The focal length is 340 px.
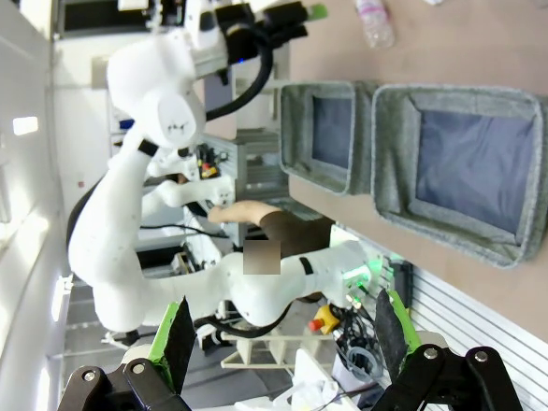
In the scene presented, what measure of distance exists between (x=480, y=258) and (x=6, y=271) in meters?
3.38

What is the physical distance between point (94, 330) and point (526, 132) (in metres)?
4.34

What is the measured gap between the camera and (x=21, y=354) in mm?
2266

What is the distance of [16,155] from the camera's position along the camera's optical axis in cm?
307.6

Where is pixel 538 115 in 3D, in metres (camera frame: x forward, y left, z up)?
(0.287, -0.289, 0.101)

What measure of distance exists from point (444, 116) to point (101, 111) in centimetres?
601.8

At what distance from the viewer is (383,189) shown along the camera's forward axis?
567mm

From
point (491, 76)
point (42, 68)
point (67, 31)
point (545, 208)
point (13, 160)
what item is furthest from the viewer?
point (67, 31)

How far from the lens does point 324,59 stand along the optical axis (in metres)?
0.77

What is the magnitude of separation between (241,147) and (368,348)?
1.24m

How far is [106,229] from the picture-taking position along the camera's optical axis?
54.2cm

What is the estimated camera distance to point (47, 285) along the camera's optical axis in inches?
140.87

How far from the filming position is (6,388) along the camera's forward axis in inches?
68.90

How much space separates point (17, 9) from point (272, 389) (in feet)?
17.03

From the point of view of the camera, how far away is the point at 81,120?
17.012ft

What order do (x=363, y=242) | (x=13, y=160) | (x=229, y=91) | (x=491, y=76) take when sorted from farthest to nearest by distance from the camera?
(x=13, y=160), (x=229, y=91), (x=363, y=242), (x=491, y=76)

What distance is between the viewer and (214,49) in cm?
44.1

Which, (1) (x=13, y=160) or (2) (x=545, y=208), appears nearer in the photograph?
(2) (x=545, y=208)

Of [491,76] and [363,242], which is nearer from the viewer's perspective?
[491,76]

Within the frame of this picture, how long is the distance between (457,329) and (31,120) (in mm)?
4971

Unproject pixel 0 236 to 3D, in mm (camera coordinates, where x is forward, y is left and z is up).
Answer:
(2406, 2482, -263)

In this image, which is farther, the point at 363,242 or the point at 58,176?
the point at 58,176

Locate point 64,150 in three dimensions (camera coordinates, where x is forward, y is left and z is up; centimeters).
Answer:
(516.1, 364.3, 98.3)
